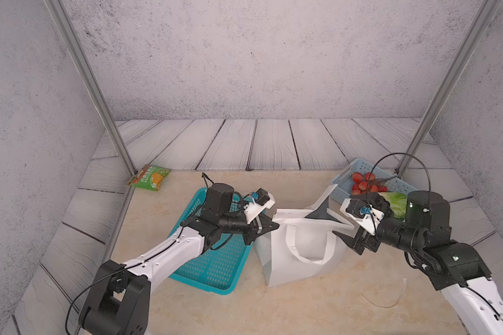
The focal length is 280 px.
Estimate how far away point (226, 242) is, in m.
0.773
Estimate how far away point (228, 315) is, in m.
0.848
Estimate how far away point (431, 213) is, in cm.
49.2
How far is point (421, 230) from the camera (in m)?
0.504
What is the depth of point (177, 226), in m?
0.929
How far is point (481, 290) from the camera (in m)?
0.443
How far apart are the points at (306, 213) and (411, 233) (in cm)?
26.8
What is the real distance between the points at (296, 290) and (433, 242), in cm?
48.5
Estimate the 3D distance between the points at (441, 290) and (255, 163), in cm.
87.5
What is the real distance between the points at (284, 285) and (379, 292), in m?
0.299
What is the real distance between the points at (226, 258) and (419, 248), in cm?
61.9
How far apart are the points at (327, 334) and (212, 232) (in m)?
0.472
